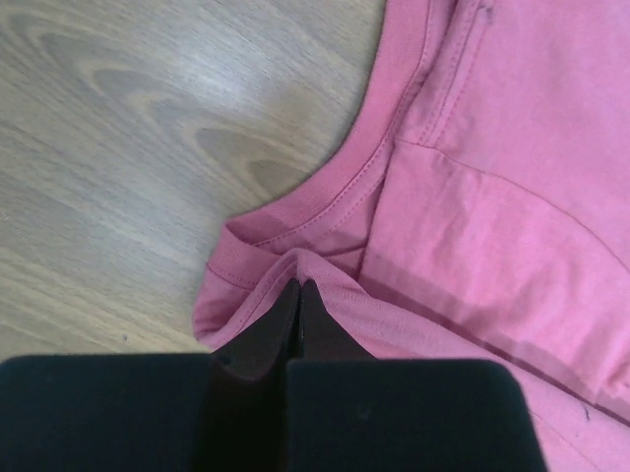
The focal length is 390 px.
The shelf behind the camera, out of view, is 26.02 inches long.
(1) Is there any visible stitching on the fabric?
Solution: Yes, there is.
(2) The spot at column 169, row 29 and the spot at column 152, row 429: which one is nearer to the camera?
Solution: the spot at column 152, row 429
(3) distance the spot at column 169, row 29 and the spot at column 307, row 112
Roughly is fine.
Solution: 6 centimetres
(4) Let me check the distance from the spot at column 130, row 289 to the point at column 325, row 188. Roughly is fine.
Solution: 10 centimetres
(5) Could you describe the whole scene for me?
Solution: A pink fabric garment with stitched seams lies partly folded on a wood-grain surface. Dark gripper jaws reach in from the bottom of the view, with their tips at a folded edge of the cloth.
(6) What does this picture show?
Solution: It shows a dark gripper at the edge of a pink, stitched garment lying on a wood-grain surface.
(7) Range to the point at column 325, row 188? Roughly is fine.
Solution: 18 centimetres
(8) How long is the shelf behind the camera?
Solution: 26.02 inches
